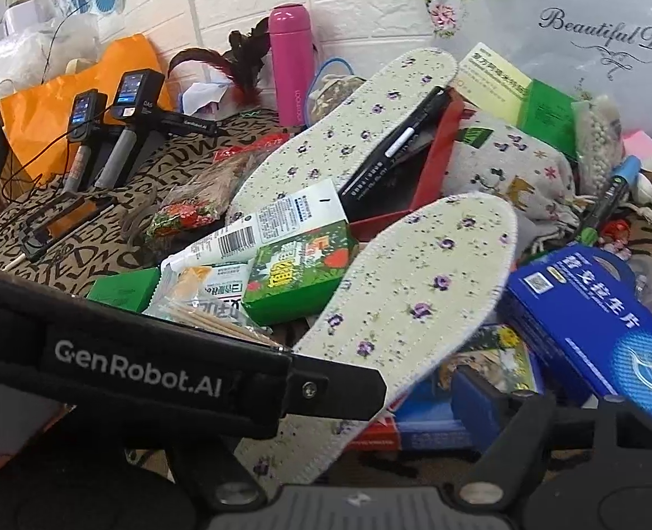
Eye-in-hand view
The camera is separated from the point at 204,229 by thirty-two centimetres.
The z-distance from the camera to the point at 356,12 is fifty-three centimetres.
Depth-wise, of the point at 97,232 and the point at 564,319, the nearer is the point at 564,319.
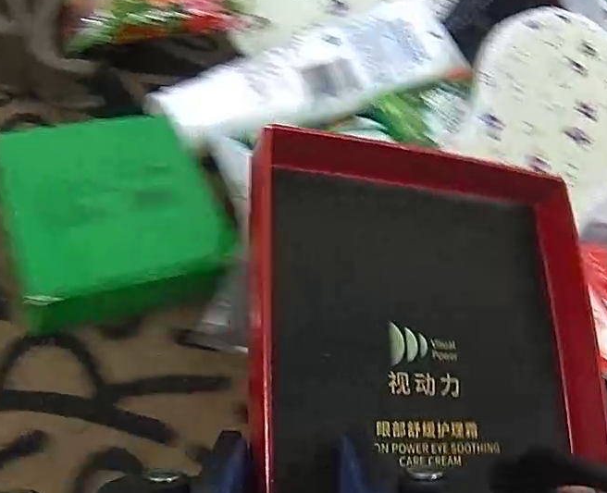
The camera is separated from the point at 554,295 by eighteen centimetres.
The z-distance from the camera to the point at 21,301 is eighteen centimetres.
